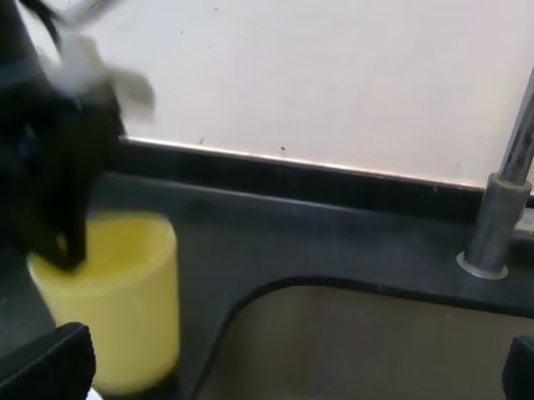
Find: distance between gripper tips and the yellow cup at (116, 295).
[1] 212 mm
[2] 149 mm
2
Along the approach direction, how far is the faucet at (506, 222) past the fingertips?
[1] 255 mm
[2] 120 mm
1
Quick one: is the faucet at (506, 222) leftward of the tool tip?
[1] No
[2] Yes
1
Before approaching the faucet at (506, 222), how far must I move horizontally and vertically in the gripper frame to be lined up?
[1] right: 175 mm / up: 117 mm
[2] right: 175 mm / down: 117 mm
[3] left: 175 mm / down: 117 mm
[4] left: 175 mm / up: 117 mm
2
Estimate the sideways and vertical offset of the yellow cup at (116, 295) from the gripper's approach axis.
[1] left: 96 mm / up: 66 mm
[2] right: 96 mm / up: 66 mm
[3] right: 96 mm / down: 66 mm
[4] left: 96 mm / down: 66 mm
4
